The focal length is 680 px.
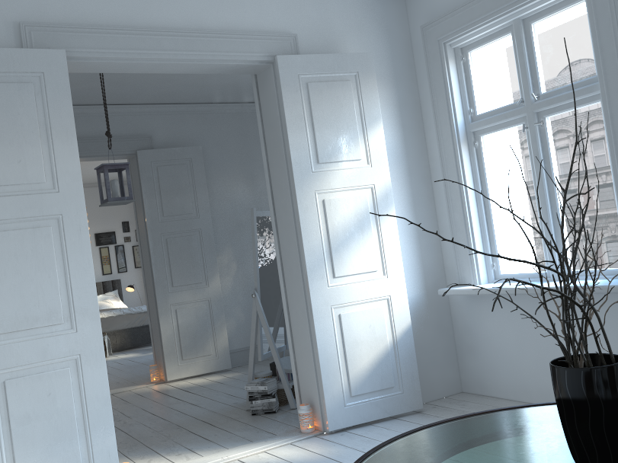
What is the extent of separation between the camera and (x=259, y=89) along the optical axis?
14.4 feet

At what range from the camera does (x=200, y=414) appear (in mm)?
5117

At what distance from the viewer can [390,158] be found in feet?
15.1

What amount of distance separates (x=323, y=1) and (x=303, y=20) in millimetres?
217

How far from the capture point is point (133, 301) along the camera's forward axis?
483 inches

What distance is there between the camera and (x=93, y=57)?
363cm

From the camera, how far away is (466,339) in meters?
4.66

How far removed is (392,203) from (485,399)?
1.42 metres

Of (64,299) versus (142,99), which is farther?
(142,99)

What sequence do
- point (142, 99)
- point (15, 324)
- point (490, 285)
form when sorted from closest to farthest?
point (15, 324) → point (490, 285) → point (142, 99)

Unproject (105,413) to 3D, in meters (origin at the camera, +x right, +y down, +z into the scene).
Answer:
(-1.04, 0.93, 3.43)

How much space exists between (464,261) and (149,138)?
3.73 m

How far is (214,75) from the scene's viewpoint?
6.10 m

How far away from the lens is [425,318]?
183 inches

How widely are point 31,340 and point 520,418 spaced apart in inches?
91.2

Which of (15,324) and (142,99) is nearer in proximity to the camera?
(15,324)

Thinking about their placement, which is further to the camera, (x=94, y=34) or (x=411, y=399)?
(x=411, y=399)

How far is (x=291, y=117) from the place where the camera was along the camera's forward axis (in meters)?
4.17

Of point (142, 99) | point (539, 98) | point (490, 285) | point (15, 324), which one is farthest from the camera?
point (142, 99)

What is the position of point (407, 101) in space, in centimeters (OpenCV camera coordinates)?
(69, -91, 474)

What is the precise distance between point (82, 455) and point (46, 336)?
63 cm

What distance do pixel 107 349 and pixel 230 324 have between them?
3071 millimetres

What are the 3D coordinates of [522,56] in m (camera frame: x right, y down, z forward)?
(1.26, -1.04, 4.04)
